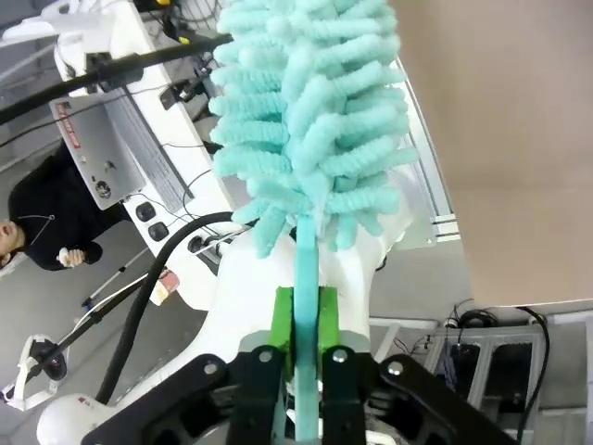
[INFO] lens-to-surface at column 198, row 104 distance: 77.3 centimetres
[INFO] camera range to the surface at column 196, row 126: 77.2 centimetres
[INFO] Euclidean the surface at column 429, row 236–the surface at column 196, row 126: 59.3 centimetres
[INFO] camera depth of the surface at column 55, row 241: 130.3 centimetres
[INFO] camera-to-surface at column 154, row 192 distance: 95.5 centimetres
[INFO] the surface at column 429, row 236 camera depth: 64.7 centimetres
[INFO] the surface at column 417, row 69 depth from viewpoint: 38.1 centimetres
